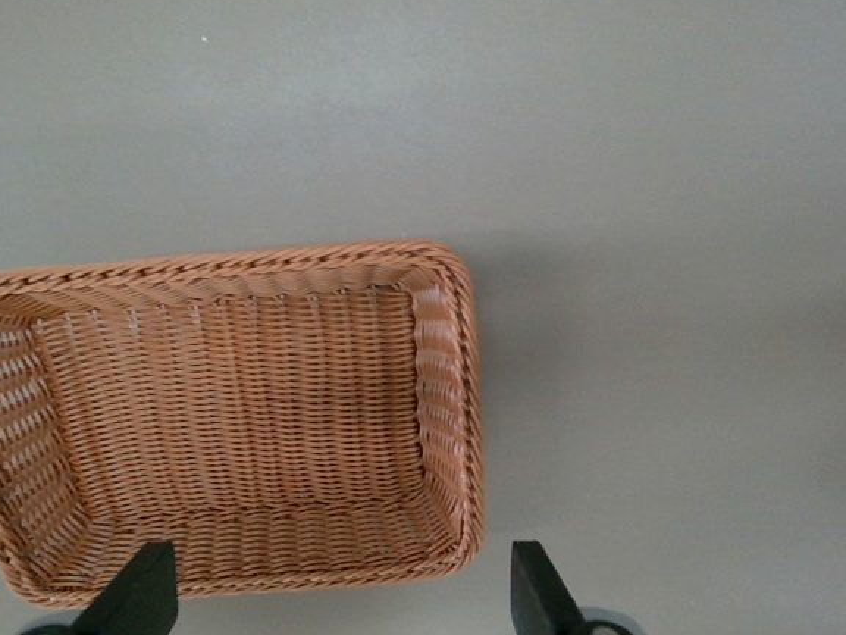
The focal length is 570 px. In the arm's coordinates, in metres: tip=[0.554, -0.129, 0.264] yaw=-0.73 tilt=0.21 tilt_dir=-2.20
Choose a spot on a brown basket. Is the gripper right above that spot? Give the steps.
Brown basket: pixel (263, 412)
Where the gripper would land: (357, 320)
Gap right in the picture ≈ -0.073 m
Gap up in the picture ≈ -0.069 m
Picture right, in the arm's axes = (cos(yaw), sin(yaw)) = (cos(-0.73), sin(-0.73)) = (0.745, -0.667)
Picture up, in the arm's axes = (-sin(yaw), cos(yaw)) = (0.667, 0.745)
Move = gap right × picture right + gap up × picture up = -0.073 × (0.745, -0.667) + (-0.069) × (0.667, 0.745) = (-0.100, -0.003) m
Goal = tip + move = (0.554, -0.129) + (-0.100, -0.003) = (0.454, -0.132) m
Distance to move = √((-0.100)² + (-0.003)²) = 0.100 m
Lined up (within 0.02 m)? 0.100 ≥ 0.02, so no
